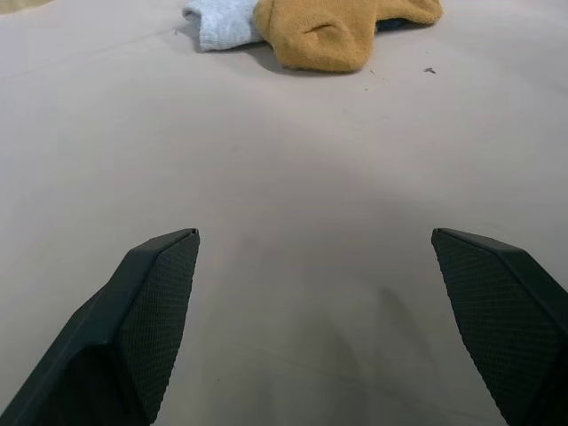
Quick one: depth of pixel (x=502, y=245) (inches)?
Estimated at 3.1 in.

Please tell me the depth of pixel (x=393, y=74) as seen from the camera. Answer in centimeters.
Maybe 20.8 cm.

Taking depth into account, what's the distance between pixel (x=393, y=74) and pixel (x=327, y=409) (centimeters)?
About 18.8 cm apart.

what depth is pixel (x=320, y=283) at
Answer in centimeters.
The depth is 11.2 cm.

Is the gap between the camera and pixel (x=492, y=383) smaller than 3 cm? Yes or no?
no

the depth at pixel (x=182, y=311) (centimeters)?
Depth: 8.5 cm.

